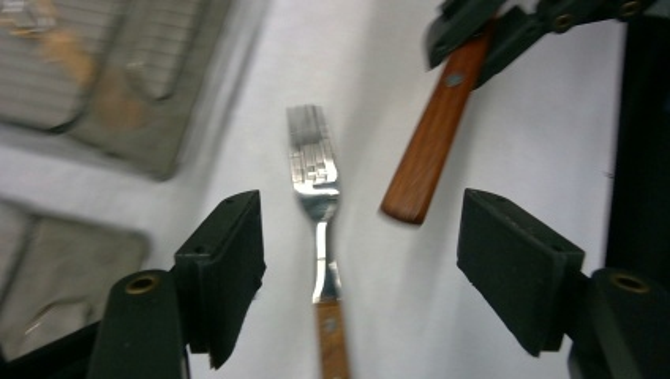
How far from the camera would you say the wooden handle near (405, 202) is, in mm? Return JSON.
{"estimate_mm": 123}
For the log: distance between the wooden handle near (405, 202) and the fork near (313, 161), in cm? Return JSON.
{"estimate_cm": 9}
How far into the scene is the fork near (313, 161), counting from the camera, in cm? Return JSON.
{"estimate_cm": 20}
